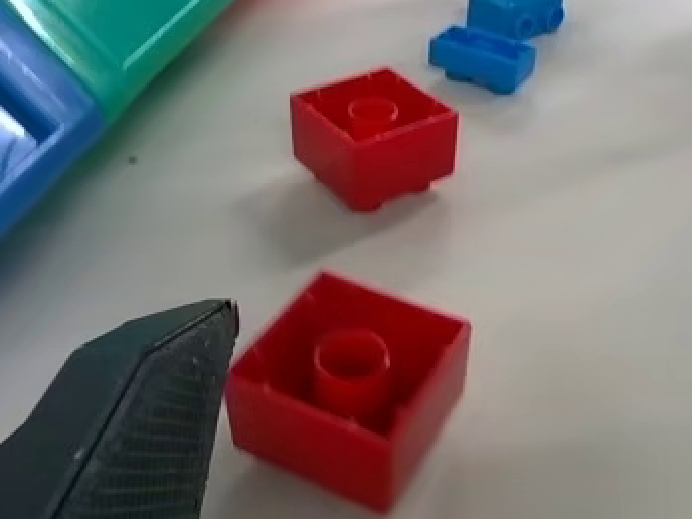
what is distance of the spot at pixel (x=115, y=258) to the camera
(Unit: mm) 198
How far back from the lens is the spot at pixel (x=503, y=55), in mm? 259
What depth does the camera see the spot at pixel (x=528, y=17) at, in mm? 282
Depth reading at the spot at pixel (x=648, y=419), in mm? 151
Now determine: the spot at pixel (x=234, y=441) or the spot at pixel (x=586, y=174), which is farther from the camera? spot at pixel (x=586, y=174)
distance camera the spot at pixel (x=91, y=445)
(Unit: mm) 68
